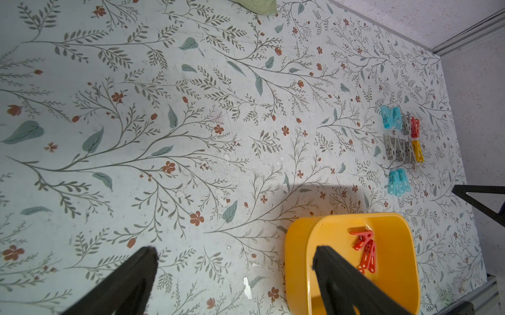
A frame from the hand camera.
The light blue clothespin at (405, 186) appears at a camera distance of 446 millimetres.
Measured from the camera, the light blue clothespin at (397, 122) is 478 millimetres away.
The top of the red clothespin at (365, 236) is 17 millimetres above the table.
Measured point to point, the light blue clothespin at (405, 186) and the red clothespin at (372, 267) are 224 millimetres apart.
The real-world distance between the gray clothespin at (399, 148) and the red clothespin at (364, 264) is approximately 297 millimetres.
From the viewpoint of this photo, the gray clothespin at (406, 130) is 487 millimetres away.
